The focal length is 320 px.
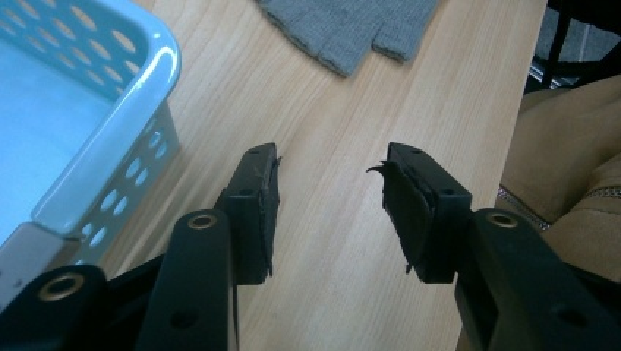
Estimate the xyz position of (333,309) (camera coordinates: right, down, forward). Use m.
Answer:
(0.013, 0.070, 0.164)

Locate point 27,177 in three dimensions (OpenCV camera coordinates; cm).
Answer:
(-13.2, 0.1, 14.8)

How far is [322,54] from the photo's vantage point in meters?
0.197

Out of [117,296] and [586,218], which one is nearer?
[117,296]

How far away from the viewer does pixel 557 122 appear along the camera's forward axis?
0.822 ft

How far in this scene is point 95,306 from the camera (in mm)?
56

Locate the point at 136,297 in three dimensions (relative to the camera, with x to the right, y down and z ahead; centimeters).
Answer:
(-3.6, 2.6, 6.7)

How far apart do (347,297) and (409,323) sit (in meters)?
0.038

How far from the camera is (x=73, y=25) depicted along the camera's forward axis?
11.4 cm

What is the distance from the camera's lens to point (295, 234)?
6.68 inches

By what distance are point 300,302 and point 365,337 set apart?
0.039 metres

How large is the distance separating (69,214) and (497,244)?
3.91 inches

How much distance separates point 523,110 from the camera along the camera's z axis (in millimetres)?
272

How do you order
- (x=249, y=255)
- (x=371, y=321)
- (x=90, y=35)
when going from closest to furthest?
(x=249, y=255)
(x=90, y=35)
(x=371, y=321)

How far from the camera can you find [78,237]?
3.28 inches

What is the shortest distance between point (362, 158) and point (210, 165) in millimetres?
88

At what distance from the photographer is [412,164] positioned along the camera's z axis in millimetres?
93

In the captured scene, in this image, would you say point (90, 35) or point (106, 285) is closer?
point (106, 285)

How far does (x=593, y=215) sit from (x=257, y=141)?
219 mm

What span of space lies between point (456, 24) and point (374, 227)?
0.583 ft

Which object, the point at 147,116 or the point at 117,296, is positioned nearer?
the point at 117,296

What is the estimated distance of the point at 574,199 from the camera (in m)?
0.234

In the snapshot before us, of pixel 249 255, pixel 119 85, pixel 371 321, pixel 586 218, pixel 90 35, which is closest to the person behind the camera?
pixel 249 255
